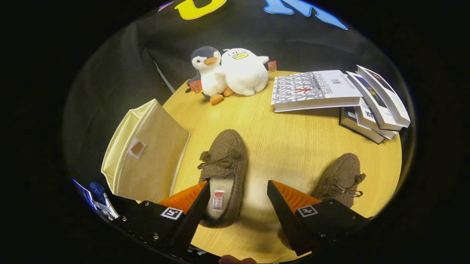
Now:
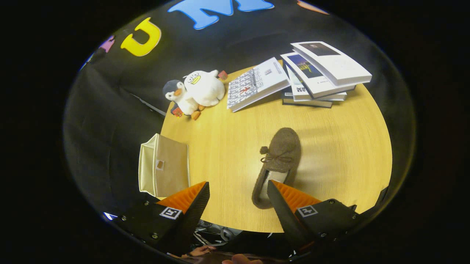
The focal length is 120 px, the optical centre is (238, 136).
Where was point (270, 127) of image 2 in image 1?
[323, 148]
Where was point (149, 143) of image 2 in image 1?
[138, 111]
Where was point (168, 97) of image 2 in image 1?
[194, 63]
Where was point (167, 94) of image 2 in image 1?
[196, 59]
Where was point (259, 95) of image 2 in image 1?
[321, 103]
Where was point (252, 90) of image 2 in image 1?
[316, 93]
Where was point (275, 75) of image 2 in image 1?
[346, 88]
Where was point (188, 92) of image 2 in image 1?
[222, 68]
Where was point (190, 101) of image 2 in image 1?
[220, 78]
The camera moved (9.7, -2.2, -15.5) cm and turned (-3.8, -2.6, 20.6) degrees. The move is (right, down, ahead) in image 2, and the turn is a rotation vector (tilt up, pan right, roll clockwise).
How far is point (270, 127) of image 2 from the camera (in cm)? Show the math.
In image 1: (323, 148)
Lens distortion: too large to triangulate
Depth by eye ≈ 37.2 cm
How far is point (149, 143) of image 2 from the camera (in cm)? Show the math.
In image 1: (138, 111)
Lens distortion: too large to triangulate
Depth by eye ≈ 44.0 cm
